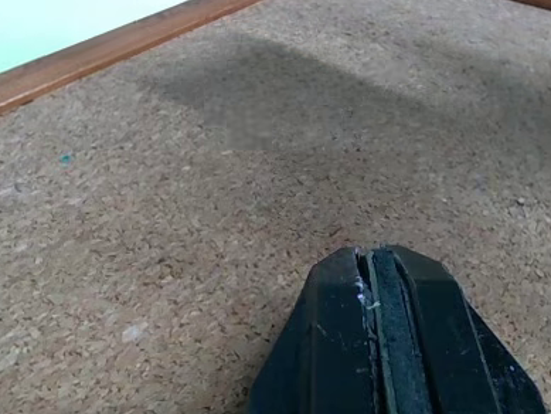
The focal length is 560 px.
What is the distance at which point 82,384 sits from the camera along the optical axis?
0.102 meters

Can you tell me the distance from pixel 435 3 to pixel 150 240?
0.597ft

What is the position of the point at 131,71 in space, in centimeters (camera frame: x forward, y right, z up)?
(19.4, -4.9, 4.6)

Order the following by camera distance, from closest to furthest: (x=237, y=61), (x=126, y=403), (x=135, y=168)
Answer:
(x=126, y=403), (x=135, y=168), (x=237, y=61)

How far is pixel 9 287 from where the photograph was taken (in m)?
0.121

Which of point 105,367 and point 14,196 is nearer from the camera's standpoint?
point 105,367

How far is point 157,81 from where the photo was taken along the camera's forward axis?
0.620 ft

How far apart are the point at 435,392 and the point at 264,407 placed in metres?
0.019

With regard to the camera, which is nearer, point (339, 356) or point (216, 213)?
point (339, 356)

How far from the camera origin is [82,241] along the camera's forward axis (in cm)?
13.1

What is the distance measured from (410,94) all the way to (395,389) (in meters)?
0.137

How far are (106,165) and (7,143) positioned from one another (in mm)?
32

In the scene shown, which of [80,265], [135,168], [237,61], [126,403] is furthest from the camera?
[237,61]

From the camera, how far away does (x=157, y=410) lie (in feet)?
0.322

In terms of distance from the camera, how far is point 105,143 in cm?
16.1

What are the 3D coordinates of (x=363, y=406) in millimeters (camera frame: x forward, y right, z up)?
(58, 9, -21)

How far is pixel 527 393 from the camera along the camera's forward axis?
0.064 meters

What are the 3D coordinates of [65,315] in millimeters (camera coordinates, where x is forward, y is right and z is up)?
(115, -42, -22)

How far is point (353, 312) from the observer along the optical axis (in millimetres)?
71

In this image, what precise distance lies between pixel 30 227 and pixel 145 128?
47 mm

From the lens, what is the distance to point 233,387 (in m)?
0.101

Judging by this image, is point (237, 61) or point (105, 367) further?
point (237, 61)

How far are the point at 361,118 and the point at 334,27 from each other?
69mm
